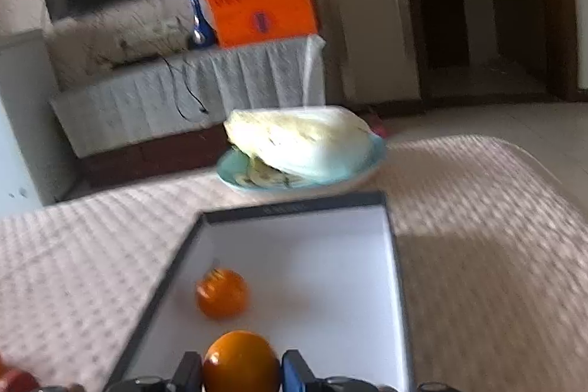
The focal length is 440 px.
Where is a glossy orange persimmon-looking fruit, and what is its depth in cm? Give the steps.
Pixel: (224, 289)
Edges: (196, 294), (248, 294)
Size in pixels = 248 - 196 = 52 px
Physical size ~ 4.0 cm
Depth = focal length * physical size / size in pixels = 440 * 4.0 / 52 = 33.8 cm
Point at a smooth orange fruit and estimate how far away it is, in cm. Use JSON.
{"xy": [239, 366], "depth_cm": 13.3}
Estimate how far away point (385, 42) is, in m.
1.890
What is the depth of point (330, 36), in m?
1.903
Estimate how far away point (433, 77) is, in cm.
256.8
